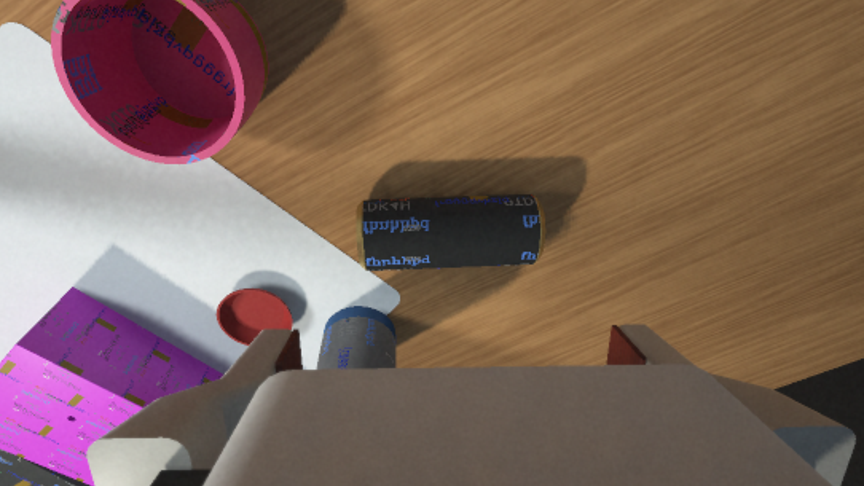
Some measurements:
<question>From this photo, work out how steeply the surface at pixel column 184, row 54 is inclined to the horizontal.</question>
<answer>approx. 0°</answer>
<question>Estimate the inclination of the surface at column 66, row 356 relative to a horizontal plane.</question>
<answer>approx. 90°</answer>
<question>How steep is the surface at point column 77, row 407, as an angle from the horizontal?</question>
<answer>approx. 1°</answer>
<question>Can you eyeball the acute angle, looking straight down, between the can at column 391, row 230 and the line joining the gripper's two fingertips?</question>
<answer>approx. 1°</answer>
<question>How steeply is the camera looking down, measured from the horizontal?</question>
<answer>approx. 60°</answer>
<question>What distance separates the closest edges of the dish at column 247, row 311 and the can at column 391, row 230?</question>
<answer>approx. 8 cm</answer>
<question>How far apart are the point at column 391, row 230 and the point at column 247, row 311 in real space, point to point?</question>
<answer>approx. 17 cm</answer>
